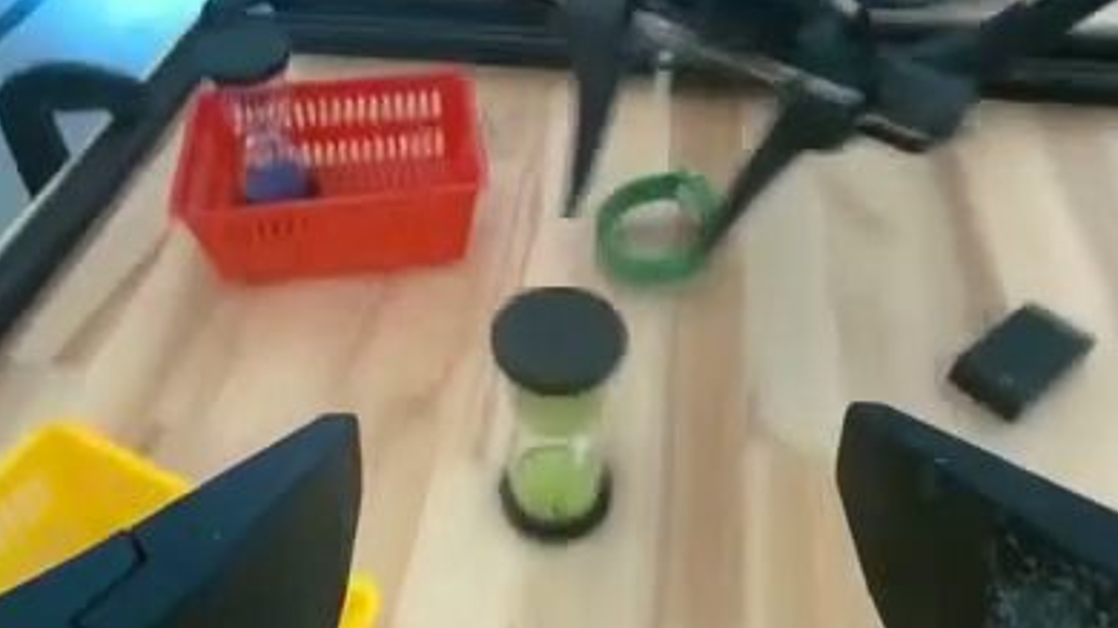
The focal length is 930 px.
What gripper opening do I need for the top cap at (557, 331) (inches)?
1.8 in wide.
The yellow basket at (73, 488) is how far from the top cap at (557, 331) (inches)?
Estimated: 7.8 in.
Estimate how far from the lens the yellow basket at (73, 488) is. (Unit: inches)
It's 13.9 in away.
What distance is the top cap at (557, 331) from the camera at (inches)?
I'd say 12.6 in.
